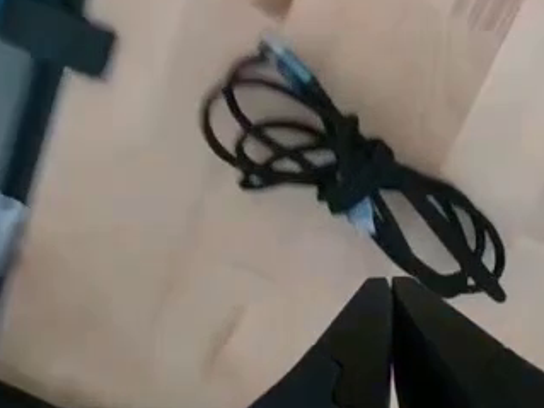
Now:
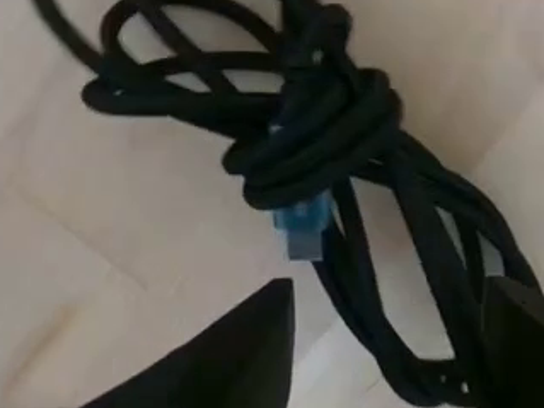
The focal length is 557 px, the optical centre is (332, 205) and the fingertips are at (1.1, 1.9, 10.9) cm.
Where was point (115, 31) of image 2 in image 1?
[241, 151]
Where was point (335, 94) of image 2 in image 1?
[360, 155]
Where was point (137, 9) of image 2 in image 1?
[249, 137]
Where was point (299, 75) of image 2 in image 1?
[342, 152]
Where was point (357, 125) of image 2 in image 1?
[375, 165]
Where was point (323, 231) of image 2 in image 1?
[372, 218]
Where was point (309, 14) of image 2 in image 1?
[338, 125]
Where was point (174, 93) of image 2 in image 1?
[283, 174]
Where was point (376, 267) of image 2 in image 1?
[403, 232]
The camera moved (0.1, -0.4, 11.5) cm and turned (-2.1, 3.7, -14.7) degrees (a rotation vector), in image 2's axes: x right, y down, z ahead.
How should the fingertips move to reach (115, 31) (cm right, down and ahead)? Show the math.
In image 1: (241, 151)
Lens distortion: small
With the camera's turn undone = (241, 151) rotated by (2.1, -3.7, 14.7) degrees = (223, 103)
Disparity in x = 223 - 115 = 108 px
Pixels from centre = 223 - 332 = -109 px
Depth = (focal length · move right - pixels from centre · move ahead) / disparity = (557 · 0.1 - (-109) · 11.5) / 108 = (55.7 - (-1253.5)) / 108 = 1309.2 / 108 = 12.1 cm
Right of the camera = (x - centre x) · depth / focal length = (115 - 332) · 12.1 / 557 = -4.7 cm
Down from the camera = (y - centre y) · depth / focal length = (31 - 205) · 12.1 / 557 = -3.8 cm
Offset = (right, down, depth) - fingertips = (-4.7, -3.8, 12.1) - (1.1, 1.9, 10.9) = (-5.8, -5.7, 1.2) cm
Between the fingers? no
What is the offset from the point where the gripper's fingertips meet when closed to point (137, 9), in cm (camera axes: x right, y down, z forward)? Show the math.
In image 1: (249, 137)
Lens distortion: small
With the camera's turn undone = (249, 137) rotated by (2.1, -3.7, 14.7) degrees = (235, 92)
Disparity in x = 235 - 137 = 98 px
Pixels from centre = 235 - 332 = -97 px
Depth = (focal length · move right - pixels from centre · move ahead) / disparity = (557 · 0.1 - (-97) · 11.5) / 98 = (55.7 - (-1115.5)) / 98 = 1171.2 / 98 = 12.0 cm
Right of the camera = (x - centre x) · depth / focal length = (137 - 332) · 12.0 / 557 = -4.2 cm
Down from the camera = (y - centre y) · depth / focal length = (9 - 205) · 12.0 / 557 = -4.2 cm
Offset = (right, down, depth) - fingertips = (-4.2, -4.2, 12.0) - (1.1, 1.9, 10.9) = (-5.3, -6.1, 1.1) cm
Between the fingers? no
